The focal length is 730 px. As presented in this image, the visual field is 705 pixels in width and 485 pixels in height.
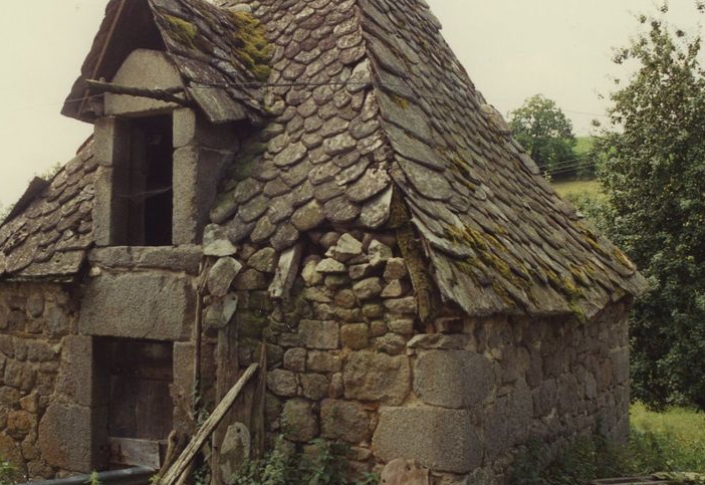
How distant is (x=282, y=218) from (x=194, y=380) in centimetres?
143

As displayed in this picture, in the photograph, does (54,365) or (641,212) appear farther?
(641,212)

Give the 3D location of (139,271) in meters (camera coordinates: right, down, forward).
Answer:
(-1.77, 0.24, 5.98)

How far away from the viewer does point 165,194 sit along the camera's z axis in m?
7.16

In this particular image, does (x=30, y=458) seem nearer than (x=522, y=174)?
Yes

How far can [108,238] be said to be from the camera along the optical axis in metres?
6.16

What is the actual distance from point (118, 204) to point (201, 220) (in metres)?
0.95

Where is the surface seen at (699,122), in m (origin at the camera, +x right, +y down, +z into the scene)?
(6.49, -2.26, 14.18)

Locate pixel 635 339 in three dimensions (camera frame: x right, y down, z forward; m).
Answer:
(5.31, 1.84, 14.12)

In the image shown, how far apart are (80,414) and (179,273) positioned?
1.57 meters

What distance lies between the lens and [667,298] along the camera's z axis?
13.4 m

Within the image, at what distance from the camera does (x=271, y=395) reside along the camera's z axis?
538cm

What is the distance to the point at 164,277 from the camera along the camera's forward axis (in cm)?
585

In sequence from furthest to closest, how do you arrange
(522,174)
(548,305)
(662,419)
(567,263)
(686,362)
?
(662,419) → (686,362) → (522,174) → (567,263) → (548,305)

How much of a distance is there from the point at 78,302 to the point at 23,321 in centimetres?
76

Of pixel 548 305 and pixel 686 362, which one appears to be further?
pixel 686 362

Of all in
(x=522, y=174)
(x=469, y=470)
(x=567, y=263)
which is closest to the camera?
(x=469, y=470)

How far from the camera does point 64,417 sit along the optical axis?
20.4 ft

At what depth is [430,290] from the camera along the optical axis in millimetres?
4824

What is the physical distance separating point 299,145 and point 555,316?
8.74 feet

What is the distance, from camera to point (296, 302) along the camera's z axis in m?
5.31

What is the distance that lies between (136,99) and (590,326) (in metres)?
4.89

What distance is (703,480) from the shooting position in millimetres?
6577
